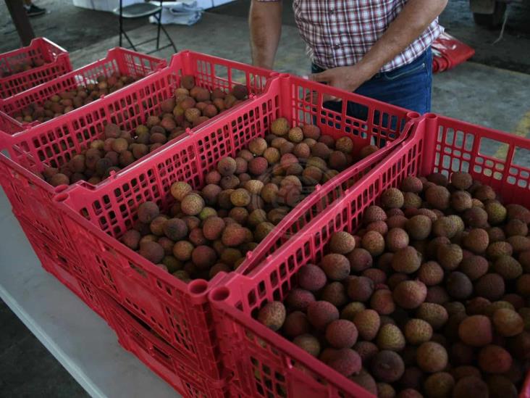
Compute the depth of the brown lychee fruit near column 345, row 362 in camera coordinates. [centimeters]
80
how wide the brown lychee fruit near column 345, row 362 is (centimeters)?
3
